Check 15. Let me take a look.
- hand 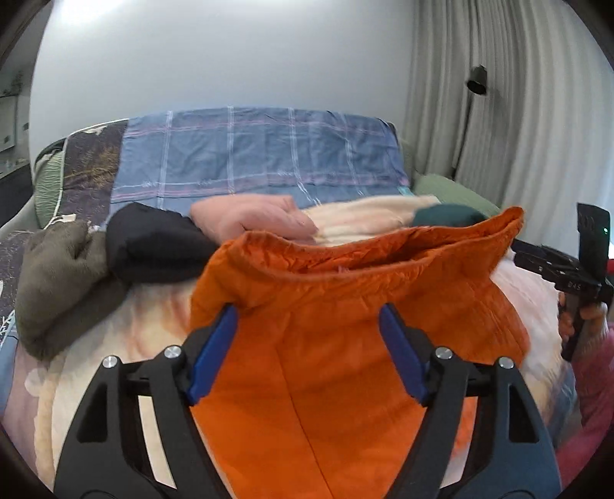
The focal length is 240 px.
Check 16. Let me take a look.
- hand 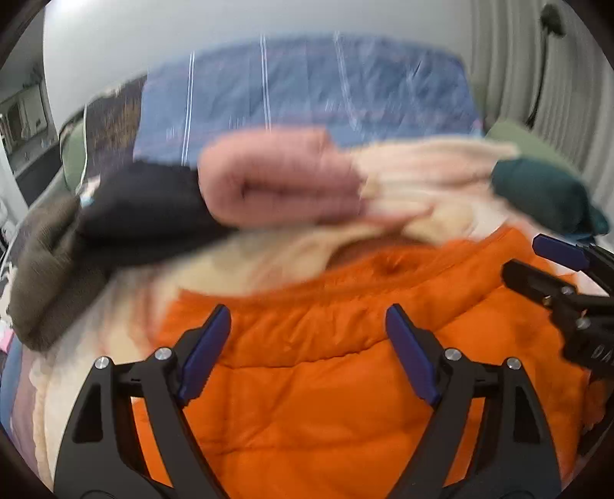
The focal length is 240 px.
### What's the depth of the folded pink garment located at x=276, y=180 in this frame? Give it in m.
0.268

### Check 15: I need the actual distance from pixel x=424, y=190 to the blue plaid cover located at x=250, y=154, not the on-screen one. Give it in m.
1.000

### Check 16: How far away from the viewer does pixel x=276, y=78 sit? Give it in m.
0.752

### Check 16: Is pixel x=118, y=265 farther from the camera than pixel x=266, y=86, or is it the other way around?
pixel x=266, y=86

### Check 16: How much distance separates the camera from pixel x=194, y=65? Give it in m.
0.694

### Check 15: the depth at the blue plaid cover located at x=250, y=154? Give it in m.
1.017

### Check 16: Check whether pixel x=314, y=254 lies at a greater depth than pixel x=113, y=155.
No.

